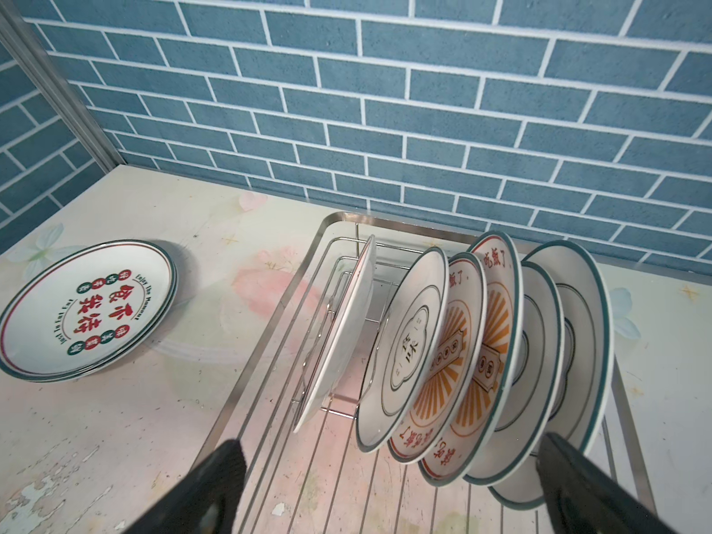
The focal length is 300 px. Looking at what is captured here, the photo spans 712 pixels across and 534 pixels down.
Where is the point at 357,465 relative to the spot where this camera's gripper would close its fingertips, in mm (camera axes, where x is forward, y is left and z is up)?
(214, 6, -139)

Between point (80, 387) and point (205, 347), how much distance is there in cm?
14.1

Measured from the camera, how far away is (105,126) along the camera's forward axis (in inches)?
25.96

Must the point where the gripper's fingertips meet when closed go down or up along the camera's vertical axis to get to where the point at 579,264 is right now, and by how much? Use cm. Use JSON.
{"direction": "up", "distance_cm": 5.6}

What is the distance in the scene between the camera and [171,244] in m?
0.528

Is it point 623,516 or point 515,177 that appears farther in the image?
point 515,177

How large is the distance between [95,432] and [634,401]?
613 millimetres

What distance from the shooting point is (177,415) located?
1.168 feet

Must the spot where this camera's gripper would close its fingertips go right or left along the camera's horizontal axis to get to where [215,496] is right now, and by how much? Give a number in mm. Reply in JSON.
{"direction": "left", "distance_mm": 45}

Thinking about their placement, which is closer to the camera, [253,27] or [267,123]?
[253,27]

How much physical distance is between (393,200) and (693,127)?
0.394 m

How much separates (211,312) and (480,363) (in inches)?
14.65

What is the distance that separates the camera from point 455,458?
0.187 m

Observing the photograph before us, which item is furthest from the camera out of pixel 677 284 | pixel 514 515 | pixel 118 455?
pixel 677 284

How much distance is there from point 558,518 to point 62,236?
73.6cm

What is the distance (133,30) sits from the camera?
487 millimetres

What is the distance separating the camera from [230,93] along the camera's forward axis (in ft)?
1.652

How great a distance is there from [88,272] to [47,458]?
9.27 inches

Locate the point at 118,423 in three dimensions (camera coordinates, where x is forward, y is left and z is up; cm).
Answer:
(35.8, 26.2, -16.4)

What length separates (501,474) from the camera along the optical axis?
181mm

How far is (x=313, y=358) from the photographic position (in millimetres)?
382

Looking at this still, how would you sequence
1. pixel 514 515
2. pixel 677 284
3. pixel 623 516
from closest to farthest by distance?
pixel 623 516 < pixel 514 515 < pixel 677 284

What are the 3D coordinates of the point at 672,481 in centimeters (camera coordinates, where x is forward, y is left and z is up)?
(26.4, -32.3, -20.4)

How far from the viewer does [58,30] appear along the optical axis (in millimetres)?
535

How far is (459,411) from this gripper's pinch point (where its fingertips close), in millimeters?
134

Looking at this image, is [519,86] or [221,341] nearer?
[519,86]

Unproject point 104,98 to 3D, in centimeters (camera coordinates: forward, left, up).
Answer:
(60.3, 44.4, 28.2)
